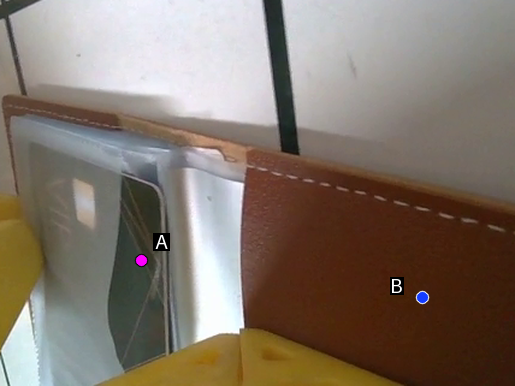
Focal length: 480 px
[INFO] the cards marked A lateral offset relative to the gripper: 22 mm left
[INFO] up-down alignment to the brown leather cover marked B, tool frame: 29 mm up
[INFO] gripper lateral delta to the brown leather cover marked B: 25 mm right
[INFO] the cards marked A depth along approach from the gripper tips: 21 mm
